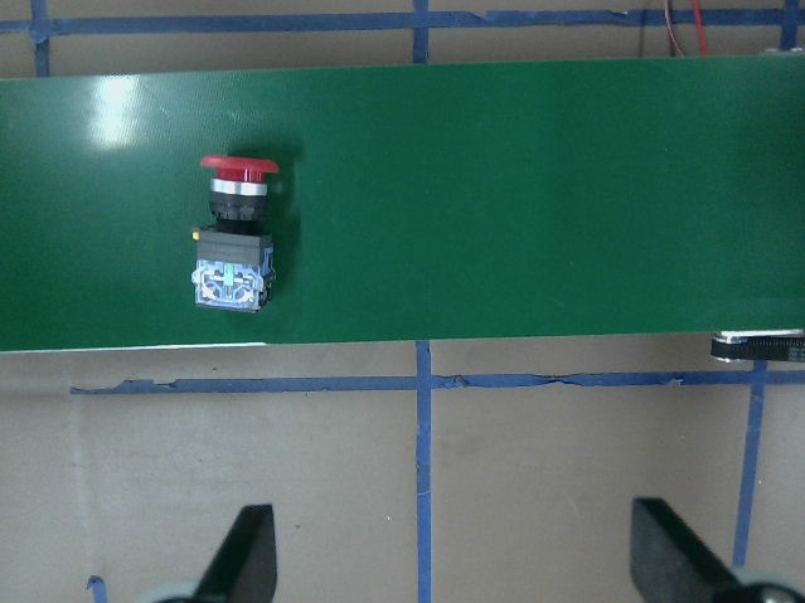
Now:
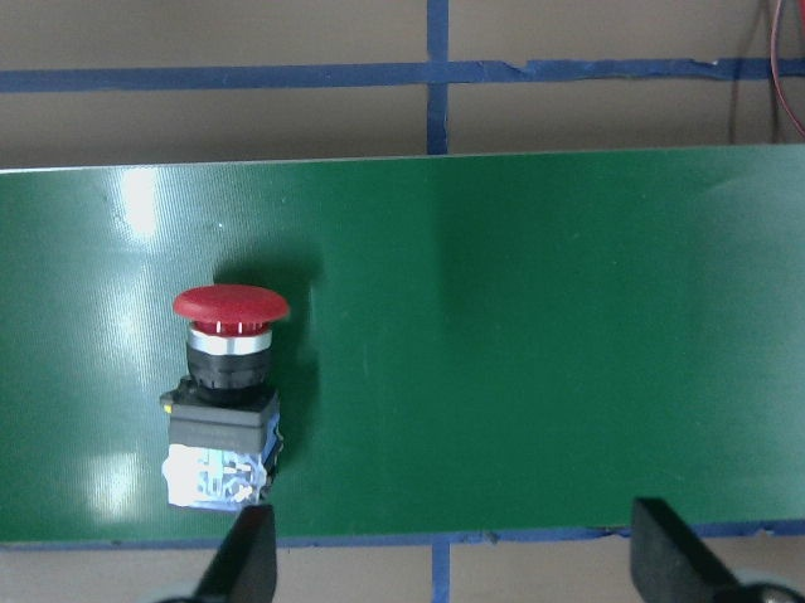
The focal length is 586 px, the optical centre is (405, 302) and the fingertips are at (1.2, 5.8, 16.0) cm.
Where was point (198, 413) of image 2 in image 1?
[217, 237]
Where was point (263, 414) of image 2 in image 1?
[262, 240]
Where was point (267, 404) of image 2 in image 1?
[265, 235]
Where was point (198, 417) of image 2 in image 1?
[217, 240]
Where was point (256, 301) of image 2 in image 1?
[258, 164]
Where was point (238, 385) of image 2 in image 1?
[244, 218]
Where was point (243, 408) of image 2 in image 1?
[248, 234]
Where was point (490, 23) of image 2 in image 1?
out of view
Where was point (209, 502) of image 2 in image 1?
[224, 303]
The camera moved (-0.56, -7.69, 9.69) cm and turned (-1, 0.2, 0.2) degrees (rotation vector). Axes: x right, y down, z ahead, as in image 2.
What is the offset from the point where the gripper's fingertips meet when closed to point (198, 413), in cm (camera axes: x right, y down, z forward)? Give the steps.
Same point in image 1: (217, 237)
Lens distortion: small
With the camera's turn undone = (217, 237) rotated by (1, -0.2, -0.2) degrees = (214, 227)
Shift in y = 227 - 413 = -186 px
Pixels from centre = 227 - 302 = -75 px
Depth = (focal length · move down - pixels from centre · move ahead) / shift = (586 · (-7.69) - (-75) · 9.69) / (-186) = (-4506.34 - (-726.75)) / (-186) = -3779.59 / (-186) = 20.3 cm
Right of the camera = (x - centre x) · depth / focal length = (198 - 405) · 20.3 / 586 = -7.2 cm
Down from the camera = (y - centre y) · depth / focal length = (413 - 302) · 20.3 / 586 = 3.8 cm
Offset = (right, down, depth) - fingertips = (-7.2, 3.8, 20.3) - (1.2, 5.8, 16.0) = (-8.4, -2.0, 4.3) cm
Is that point where the fingertips would close? no
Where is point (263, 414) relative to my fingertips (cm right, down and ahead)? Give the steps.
Same point in image 1: (262, 240)
Lens distortion: small
With the camera's turn undone = (262, 240) rotated by (1, -0.2, -0.2) degrees = (259, 230)
Shift in y = 230 - 414 = -184 px
Pixels from centre = 230 - 302 = -72 px
Depth = (focal length · move down - pixels from centre · move ahead) / shift = (586 · (-7.69) - (-72) · 9.69) / (-184) = (-4506.34 - (-697.68)) / (-184) = -3808.66 / (-184) = 20.7 cm
Right of the camera = (x - centre x) · depth / focal length = (263 - 405) · 20.7 / 586 = -5.0 cm
Down from the camera = (y - centre y) · depth / focal length = (414 - 302) · 20.7 / 586 = 4.0 cm
Offset = (right, down, depth) - fingertips = (-5.0, 4.0, 20.7) - (1.2, 5.8, 16.0) = (-6.2, -1.8, 4.7) cm
Is that point where the fingertips would close? no
